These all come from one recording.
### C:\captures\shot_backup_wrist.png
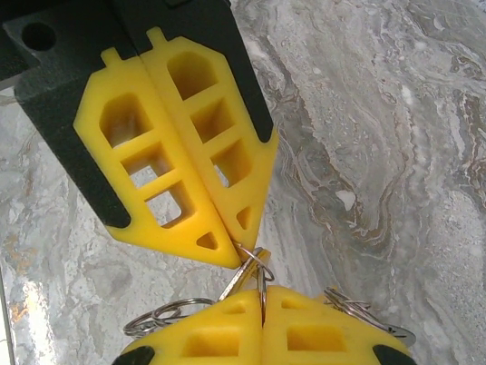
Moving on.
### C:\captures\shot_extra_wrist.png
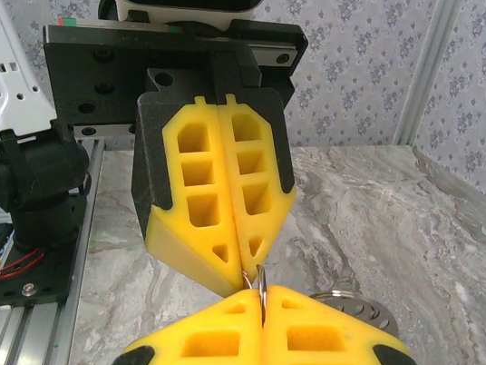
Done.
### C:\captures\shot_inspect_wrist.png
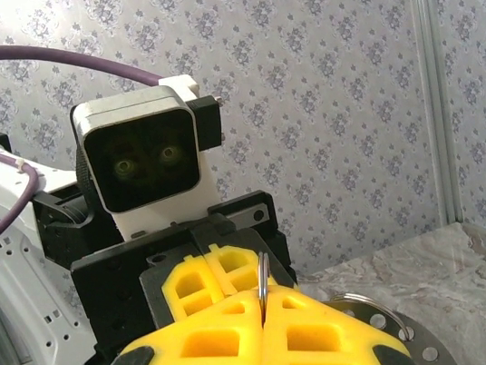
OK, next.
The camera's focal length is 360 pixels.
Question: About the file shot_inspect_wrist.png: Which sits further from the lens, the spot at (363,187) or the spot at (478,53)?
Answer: spot at (363,187)

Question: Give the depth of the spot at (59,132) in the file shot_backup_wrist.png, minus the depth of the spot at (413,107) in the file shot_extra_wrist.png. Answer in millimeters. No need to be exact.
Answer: -784

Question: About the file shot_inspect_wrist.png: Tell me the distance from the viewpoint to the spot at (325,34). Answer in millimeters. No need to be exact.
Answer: 731

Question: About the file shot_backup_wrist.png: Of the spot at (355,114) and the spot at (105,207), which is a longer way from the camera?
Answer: spot at (355,114)

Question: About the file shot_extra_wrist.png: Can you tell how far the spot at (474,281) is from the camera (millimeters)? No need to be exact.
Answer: 457

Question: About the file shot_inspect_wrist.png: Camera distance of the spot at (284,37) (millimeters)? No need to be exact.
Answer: 718

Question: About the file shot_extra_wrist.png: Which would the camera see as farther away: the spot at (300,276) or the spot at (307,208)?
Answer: spot at (307,208)

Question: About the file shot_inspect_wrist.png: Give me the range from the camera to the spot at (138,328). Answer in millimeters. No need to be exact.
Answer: 167

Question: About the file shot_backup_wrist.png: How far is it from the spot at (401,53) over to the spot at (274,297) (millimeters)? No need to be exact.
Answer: 476

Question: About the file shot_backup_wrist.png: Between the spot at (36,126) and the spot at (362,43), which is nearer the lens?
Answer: spot at (36,126)

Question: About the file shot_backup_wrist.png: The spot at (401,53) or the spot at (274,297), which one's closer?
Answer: spot at (274,297)

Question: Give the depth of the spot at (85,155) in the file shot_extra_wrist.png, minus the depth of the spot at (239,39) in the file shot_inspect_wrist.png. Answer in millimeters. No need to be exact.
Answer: -295

